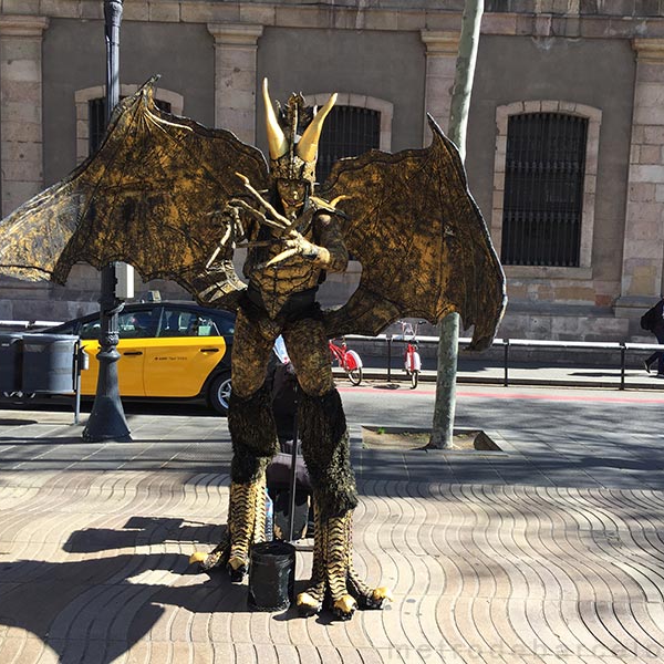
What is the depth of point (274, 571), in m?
4.188
